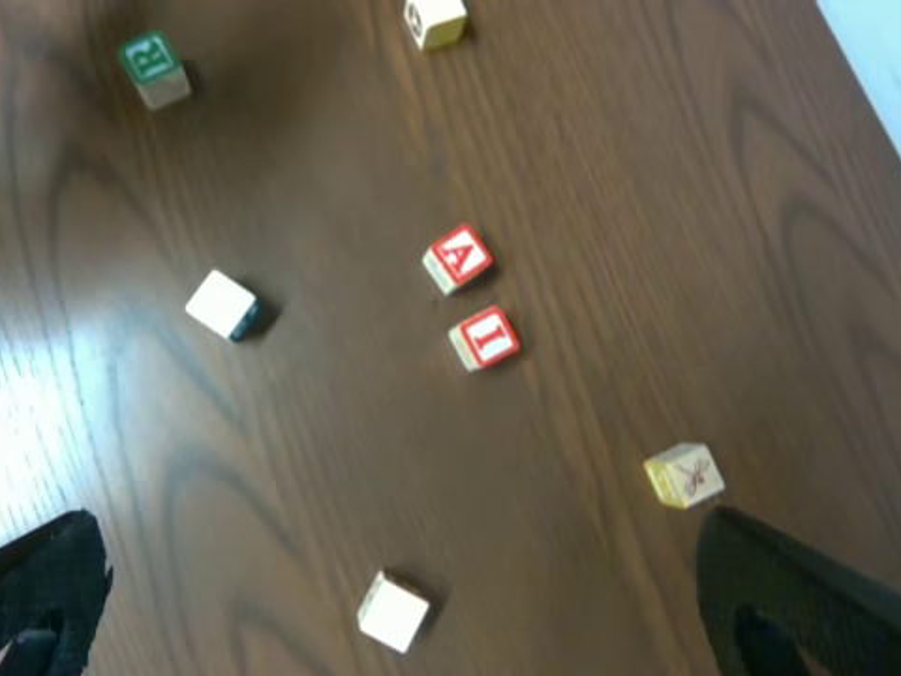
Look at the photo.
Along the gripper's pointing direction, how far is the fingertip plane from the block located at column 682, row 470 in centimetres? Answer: The along-axis distance from the fingertips to the block located at column 682, row 470 works out to 24.0 cm.
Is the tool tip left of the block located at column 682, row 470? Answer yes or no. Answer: Yes
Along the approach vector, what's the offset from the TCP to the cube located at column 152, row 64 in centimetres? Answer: To be level with the cube located at column 152, row 64, the gripper must still advance 33.7 cm.
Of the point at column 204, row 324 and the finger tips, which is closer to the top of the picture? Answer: The point at column 204, row 324 is closer to the top edge than the finger tips.
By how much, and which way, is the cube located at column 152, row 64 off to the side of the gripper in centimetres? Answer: Lining my fingers up with the cube located at column 152, row 64 takes a sideways move of 14.9 cm left.
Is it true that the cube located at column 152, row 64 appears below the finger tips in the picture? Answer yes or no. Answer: No.
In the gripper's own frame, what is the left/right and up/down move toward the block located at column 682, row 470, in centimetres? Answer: To line the gripper up with the block located at column 682, row 470 in its own frame, it should move 18.1 cm right and 16.3 cm down.
